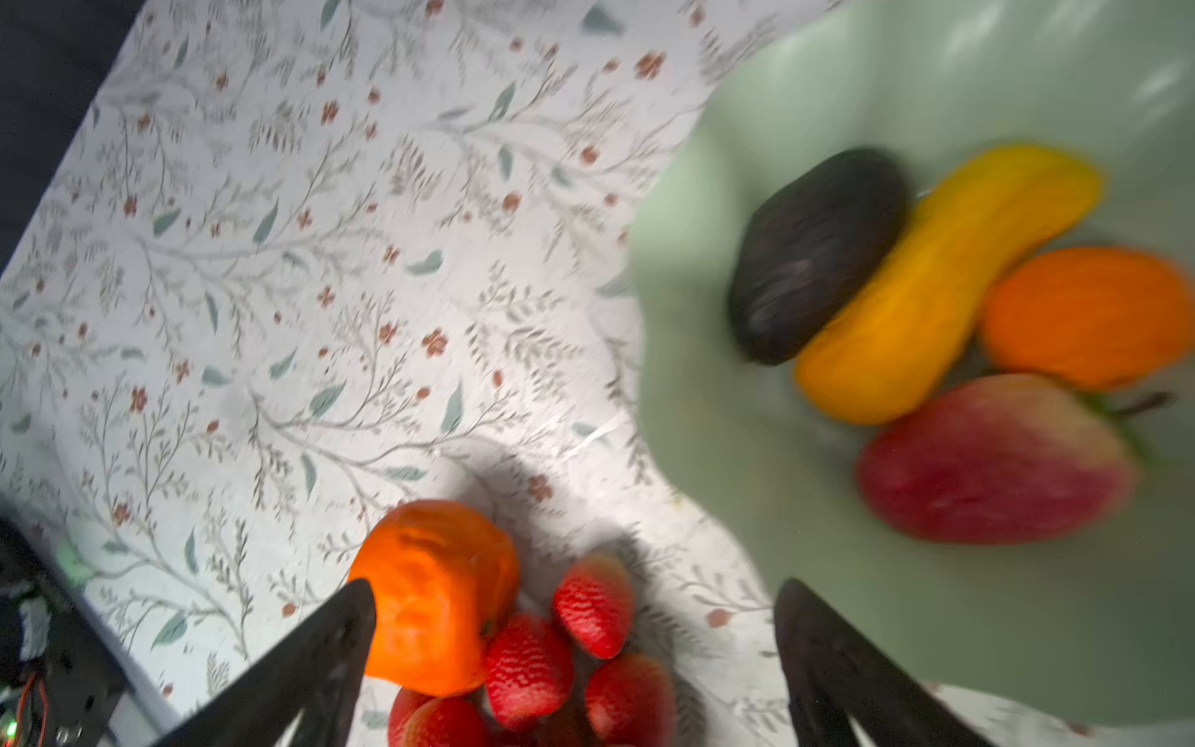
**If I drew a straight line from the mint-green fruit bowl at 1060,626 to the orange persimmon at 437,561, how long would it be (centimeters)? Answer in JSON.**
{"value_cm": 20.1}

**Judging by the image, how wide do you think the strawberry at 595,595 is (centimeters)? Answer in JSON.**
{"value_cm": 3.3}

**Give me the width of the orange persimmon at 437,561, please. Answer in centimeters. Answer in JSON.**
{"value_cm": 6.7}

